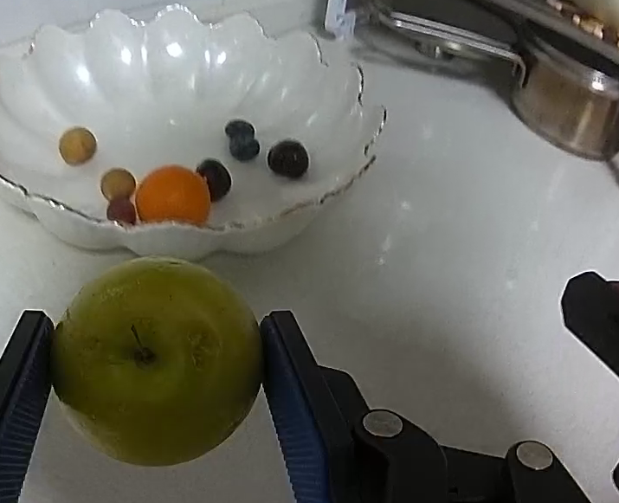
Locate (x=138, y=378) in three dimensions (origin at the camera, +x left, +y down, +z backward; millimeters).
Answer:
(32, 25, -98)

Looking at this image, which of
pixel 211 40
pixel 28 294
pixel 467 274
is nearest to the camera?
pixel 28 294

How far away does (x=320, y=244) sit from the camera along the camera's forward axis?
356 mm

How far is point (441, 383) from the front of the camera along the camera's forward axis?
296 millimetres

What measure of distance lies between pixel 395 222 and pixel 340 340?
116mm

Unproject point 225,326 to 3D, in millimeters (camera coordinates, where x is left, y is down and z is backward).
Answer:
(17, 16, -108)

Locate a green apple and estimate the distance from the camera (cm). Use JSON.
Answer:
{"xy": [156, 359], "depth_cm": 10.0}

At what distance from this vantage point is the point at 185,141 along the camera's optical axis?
1.302ft

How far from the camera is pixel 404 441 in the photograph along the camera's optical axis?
8.3cm

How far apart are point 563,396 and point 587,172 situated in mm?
285

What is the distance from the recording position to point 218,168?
342 mm

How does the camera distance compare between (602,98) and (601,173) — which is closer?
(602,98)

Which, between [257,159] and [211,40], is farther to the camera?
[211,40]

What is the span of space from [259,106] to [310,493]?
1.256 feet

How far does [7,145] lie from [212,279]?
0.277m

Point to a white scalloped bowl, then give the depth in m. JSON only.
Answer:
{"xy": [180, 59], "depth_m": 0.434}

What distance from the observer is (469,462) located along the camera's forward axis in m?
0.085

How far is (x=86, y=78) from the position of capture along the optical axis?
0.395m

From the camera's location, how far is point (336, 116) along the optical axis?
1.270 ft
